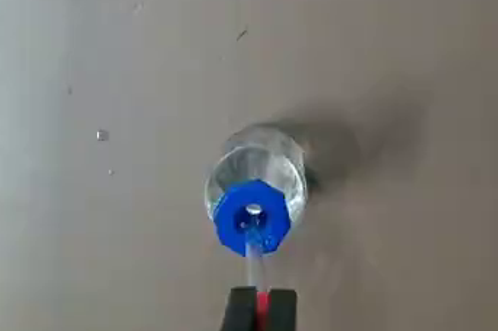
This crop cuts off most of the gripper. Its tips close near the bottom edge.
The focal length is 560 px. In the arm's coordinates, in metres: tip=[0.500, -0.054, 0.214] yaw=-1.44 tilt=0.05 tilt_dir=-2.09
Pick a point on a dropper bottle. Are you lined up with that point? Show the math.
Dropper bottle: at (254, 183)
Where the gripper would land: (270, 204)
Error right in the picture ≈ -0.008 m
Error up in the picture ≈ 0.009 m
Picture right, in the arm's axes = (cos(yaw), sin(yaw)) = (cos(-1.44), sin(-1.44)) = (0.130, -0.991)
Picture up, in the arm's axes = (-sin(yaw), cos(yaw)) = (0.991, 0.130)
Move = error right × picture right + error up × picture up = -0.008 × (0.130, -0.991) + 0.009 × (0.991, 0.130) = (0.008, 0.009) m
New position = tip + move = (0.500, -0.054) + (0.008, 0.009) = (0.508, -0.045) m
Length of the move = √(0.008² + 0.009²) = 0.012 m
Lined up (within 0.02 m)? 0.012 < 0.02, so yes
